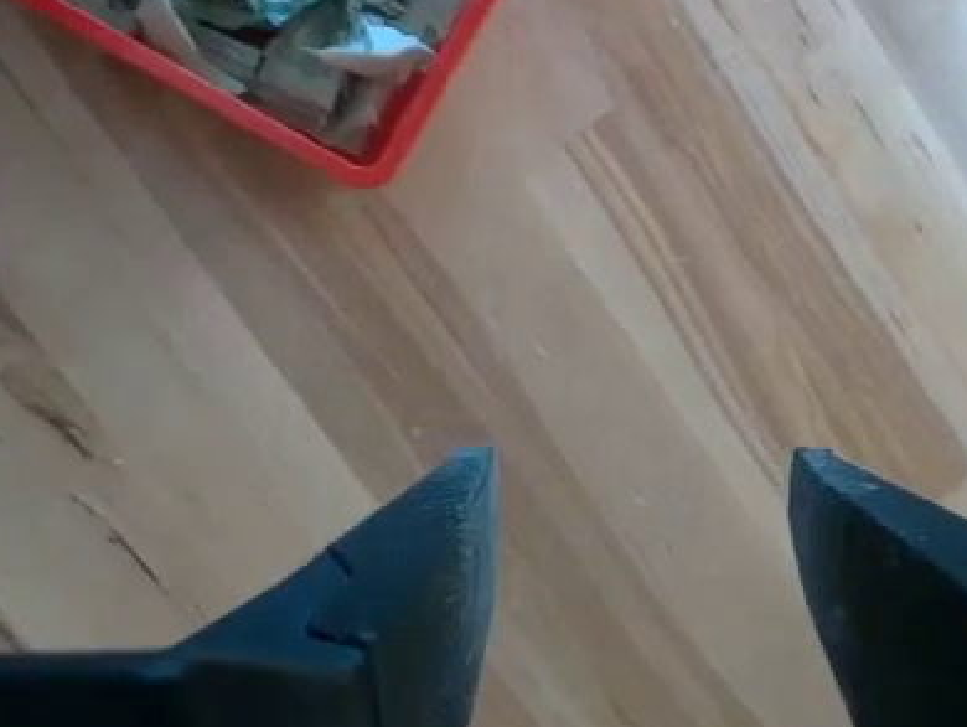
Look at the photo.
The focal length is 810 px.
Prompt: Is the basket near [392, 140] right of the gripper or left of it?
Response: Left

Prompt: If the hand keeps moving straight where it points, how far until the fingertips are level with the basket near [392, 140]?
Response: 10 cm

